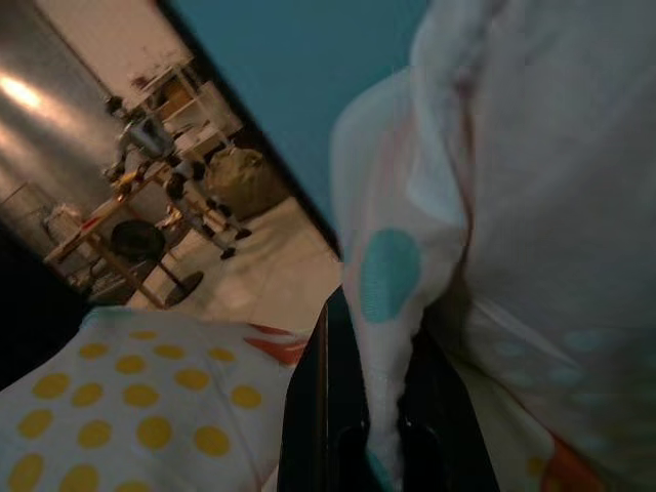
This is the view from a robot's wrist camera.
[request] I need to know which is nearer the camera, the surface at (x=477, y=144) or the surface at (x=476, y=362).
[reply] The surface at (x=477, y=144) is nearer.
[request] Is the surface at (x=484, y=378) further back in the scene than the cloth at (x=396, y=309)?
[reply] Yes
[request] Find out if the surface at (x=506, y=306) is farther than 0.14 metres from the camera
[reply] No
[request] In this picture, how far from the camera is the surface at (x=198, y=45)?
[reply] Its depth is about 0.503 metres.
